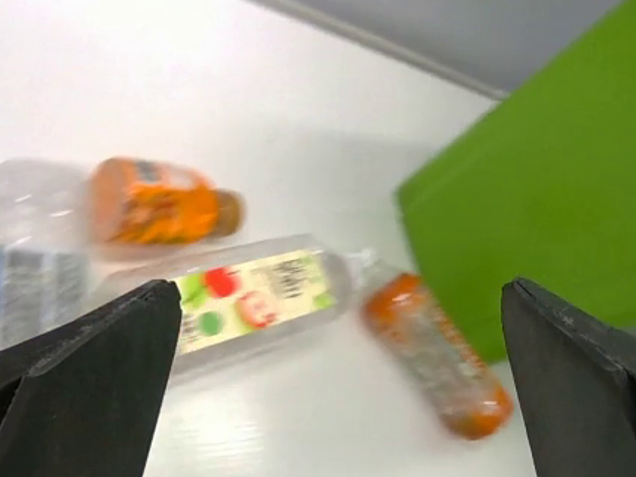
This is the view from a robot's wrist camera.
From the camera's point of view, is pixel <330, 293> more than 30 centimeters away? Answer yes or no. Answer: yes
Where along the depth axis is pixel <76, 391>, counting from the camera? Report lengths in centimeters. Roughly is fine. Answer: 10 centimeters
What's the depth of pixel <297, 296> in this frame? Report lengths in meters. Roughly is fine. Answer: 0.44 meters
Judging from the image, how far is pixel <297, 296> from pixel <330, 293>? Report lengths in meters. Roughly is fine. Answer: 0.03 meters
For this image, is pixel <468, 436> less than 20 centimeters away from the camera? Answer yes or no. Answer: no
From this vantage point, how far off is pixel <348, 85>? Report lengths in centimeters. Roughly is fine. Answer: 71 centimeters
